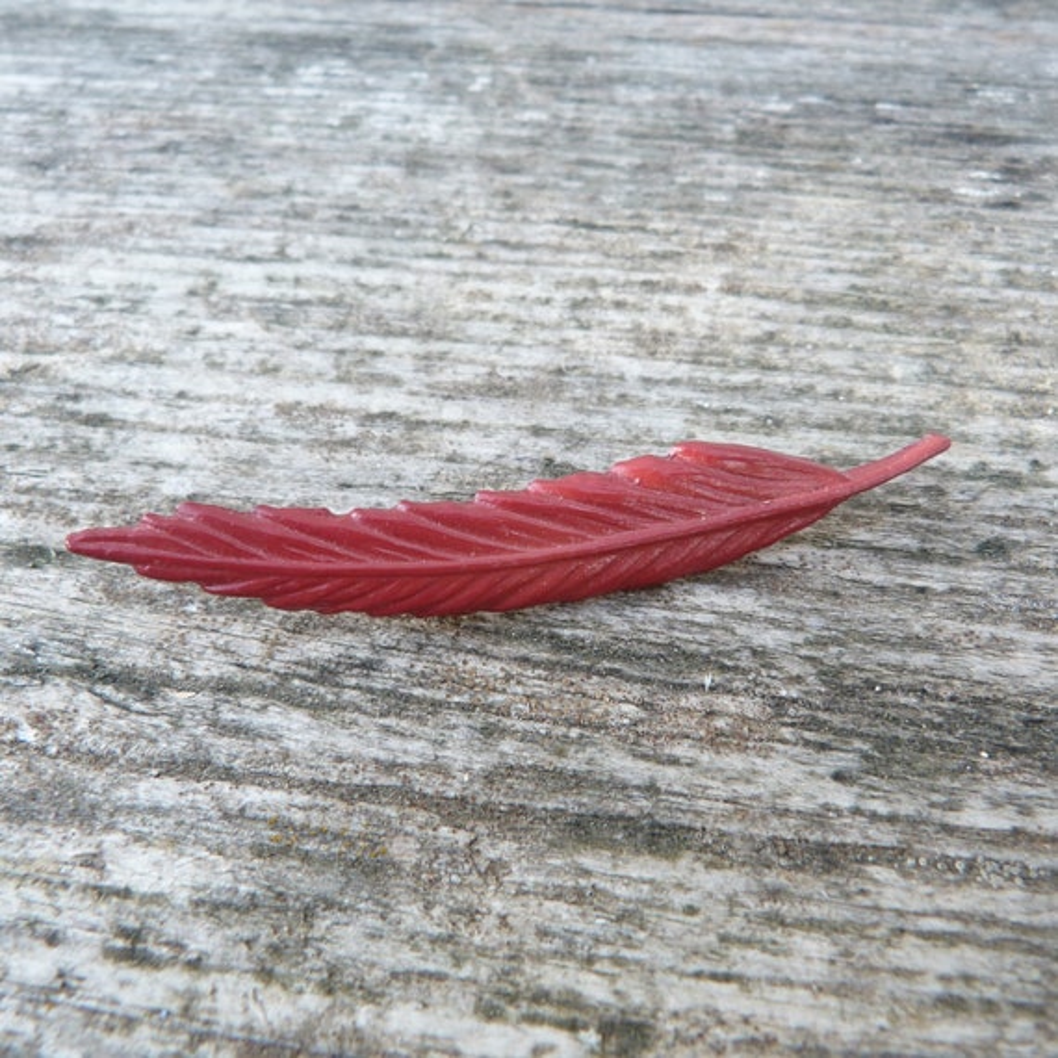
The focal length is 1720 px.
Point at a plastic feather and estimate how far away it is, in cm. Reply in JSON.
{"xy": [505, 531], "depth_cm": 10.4}
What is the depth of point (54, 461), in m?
0.112
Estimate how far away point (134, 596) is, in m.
0.104
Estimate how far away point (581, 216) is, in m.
0.130
